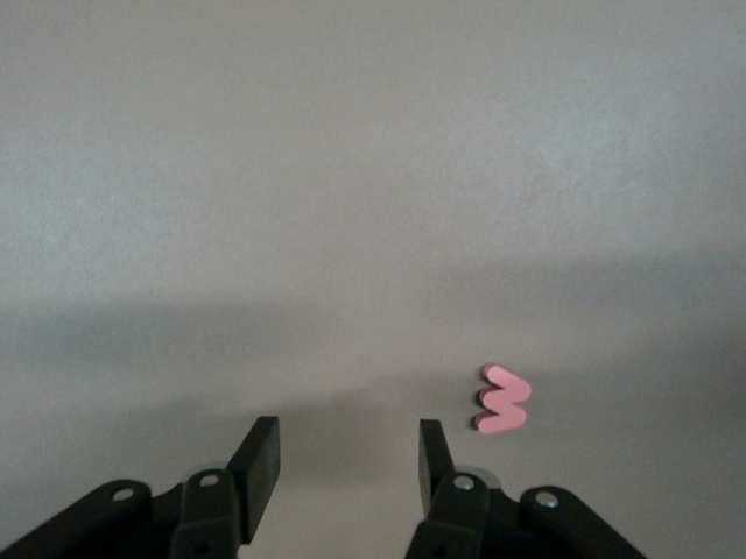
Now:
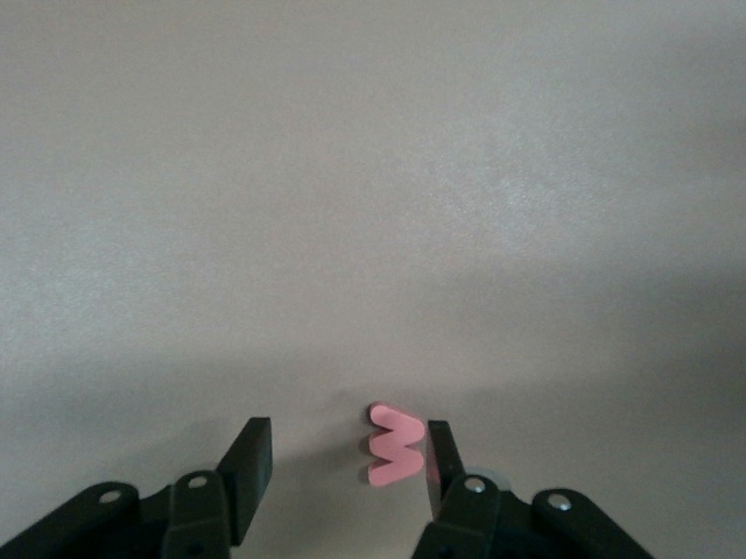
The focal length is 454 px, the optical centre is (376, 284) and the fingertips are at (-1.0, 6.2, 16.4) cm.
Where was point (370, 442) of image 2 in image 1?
[481, 396]
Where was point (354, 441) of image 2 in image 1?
[465, 394]
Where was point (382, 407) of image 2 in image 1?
[498, 367]
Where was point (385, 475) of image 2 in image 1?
[492, 425]
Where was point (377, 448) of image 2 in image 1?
[488, 402]
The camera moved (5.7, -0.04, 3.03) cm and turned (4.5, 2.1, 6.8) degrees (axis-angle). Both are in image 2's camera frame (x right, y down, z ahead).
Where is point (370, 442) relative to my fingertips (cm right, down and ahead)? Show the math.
In image 1: (481, 396)
Lens distortion: small
With the camera's turn undone = (481, 396) rotated by (-4.5, -2.1, -6.8) degrees = (480, 421)
Parallax in x = 480 − 370 = 110 px
Pixels from centre = 480 − 376 = 104 px
Depth = (focal length × move right − pixels from centre × move ahead) ÷ parallax = (454 × 5.7 − 104 × 3.03) ÷ 110 = (2587.8 − 315.12) ÷ 110 = 2272.68 ÷ 110 = 20.7 cm
Right of the camera = (x − centre x) × depth ÷ focal length = (370 − 376) × 20.7 ÷ 454 = -0.3 cm
Down from the camera = (y − centre y) × depth ÷ focal length = (442 − 284) × 20.7 ÷ 454 = 7.2 cm
From the fingertips = (right, down, depth) − fingertips = (-0.3, 7.2, 20.7) − (-1.0, 6.2, 16.4) = (0.7, 1.0, 4.3) cm
Is that point where the fingertips would close? no
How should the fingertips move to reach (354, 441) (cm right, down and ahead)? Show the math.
In image 1: (465, 394)
Lens distortion: small
With the camera's turn undone = (465, 394) rotated by (-4.5, -2.1, -6.8) degrees = (464, 421)
Parallax in x = 464 − 354 = 110 px
Pixels from centre = 464 − 376 = 88 px
Depth = (focal length × move right − pixels from centre × move ahead) ÷ parallax = (454 × 5.7 − 88 × 3.03) ÷ 110 = (2587.8 − 266.64) ÷ 110 = 2321.16 ÷ 110 = 21.1 cm
Right of the camera = (x − centre x) × depth ÷ focal length = (354 − 376) × 21.1 ÷ 454 = -1.0 cm
Down from the camera = (y − centre y) × depth ÷ focal length = (441 − 284) × 21.1 ÷ 454 = 7.3 cm
From the fingertips = (right, down, depth) − fingertips = (-1.0, 7.3, 21.1) − (-1.0, 6.2, 16.4) = (0.0, 1.1, 4.7) cm
Is that point where the fingertips would close? no
